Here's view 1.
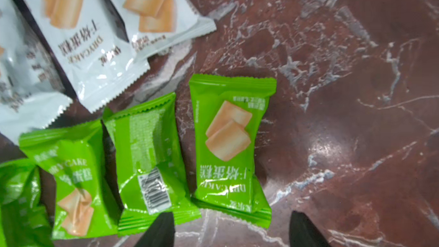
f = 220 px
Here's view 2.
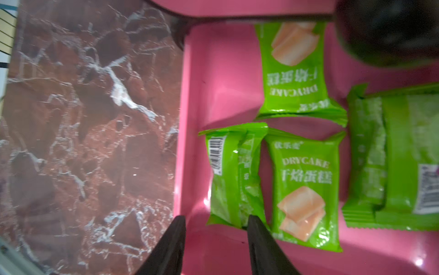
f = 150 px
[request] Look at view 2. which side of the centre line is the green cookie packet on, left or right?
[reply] Right.
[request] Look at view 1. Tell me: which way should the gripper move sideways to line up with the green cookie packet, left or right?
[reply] Left.
